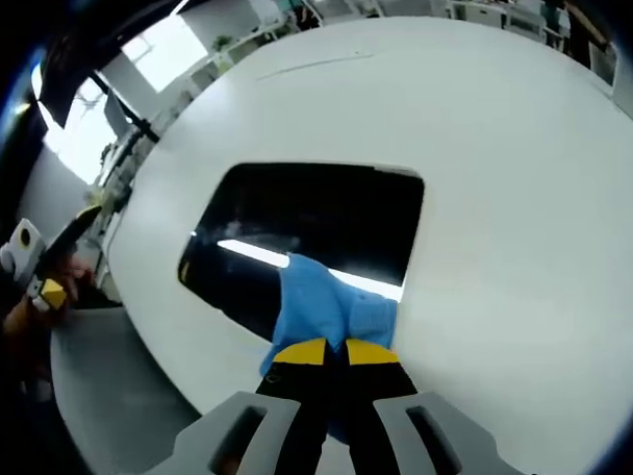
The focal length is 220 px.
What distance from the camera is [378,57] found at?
0.293 metres

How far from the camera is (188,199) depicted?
278 millimetres

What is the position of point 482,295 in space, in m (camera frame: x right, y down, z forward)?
(0.104, 0.036, 0.106)

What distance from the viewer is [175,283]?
0.214 meters

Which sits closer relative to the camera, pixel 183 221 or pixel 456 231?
pixel 456 231

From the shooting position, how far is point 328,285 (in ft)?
0.394

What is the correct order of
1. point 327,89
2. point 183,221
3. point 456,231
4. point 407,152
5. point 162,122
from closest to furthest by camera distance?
point 456,231, point 407,152, point 183,221, point 327,89, point 162,122

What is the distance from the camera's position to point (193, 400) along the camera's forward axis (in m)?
0.143

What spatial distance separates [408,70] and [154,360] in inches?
20.86

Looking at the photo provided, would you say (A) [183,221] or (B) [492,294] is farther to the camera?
(A) [183,221]

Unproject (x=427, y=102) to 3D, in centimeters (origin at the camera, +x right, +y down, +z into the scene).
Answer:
(12.6, -15.7, 19.5)

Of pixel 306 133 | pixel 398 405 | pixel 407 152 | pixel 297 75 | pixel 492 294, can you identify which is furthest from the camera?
pixel 297 75

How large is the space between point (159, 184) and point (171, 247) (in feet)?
0.739

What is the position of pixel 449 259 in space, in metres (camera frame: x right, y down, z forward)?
(0.087, 0.014, 0.125)

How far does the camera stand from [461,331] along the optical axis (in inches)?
4.05

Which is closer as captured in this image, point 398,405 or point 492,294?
point 398,405

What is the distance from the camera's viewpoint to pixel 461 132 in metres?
0.162

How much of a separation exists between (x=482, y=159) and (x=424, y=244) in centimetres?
10.3

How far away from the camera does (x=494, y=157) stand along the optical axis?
0.456 ft

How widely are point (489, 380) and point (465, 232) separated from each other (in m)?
0.102

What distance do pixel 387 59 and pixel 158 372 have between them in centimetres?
57.3

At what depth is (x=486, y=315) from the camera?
0.328 ft

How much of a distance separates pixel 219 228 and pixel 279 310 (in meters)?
0.116
